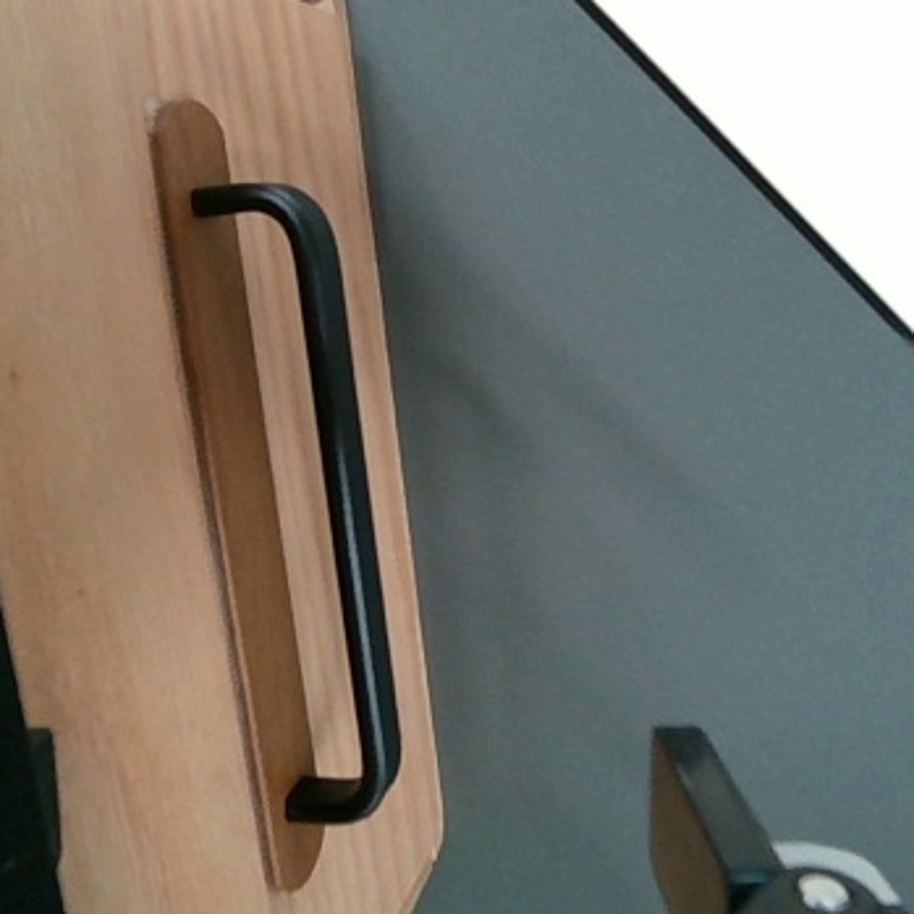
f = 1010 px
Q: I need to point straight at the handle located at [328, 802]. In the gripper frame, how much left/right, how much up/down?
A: left: 12 mm, down: 69 mm
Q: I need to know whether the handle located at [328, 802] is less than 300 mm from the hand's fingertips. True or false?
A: true
